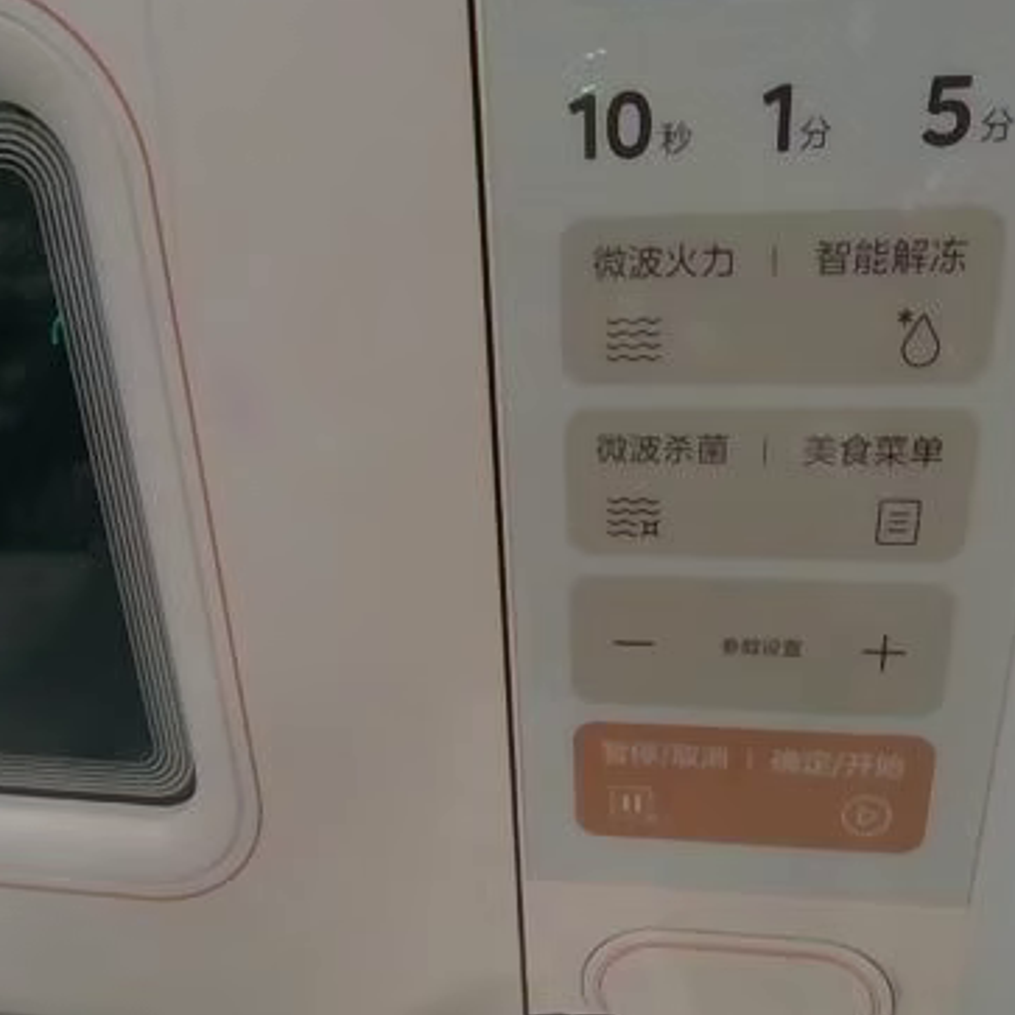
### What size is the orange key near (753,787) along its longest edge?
About 5.9 centimetres.

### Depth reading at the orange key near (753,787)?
About 18.5 centimetres.

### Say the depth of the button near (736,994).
About 20.6 centimetres.

